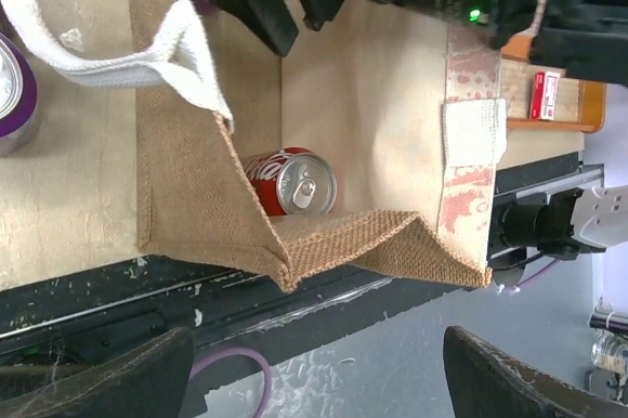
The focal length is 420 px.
The left-right offset of the purple can at 12,78 with respect to the end effector is 16.8 centimeters left.
The lateral correction needed for the red cola can at 293,181 is to the left.
The white handle is positioned to the gripper's left.
For the fingertips to be even with the white handle, the arm must advance 7.2 centimeters.
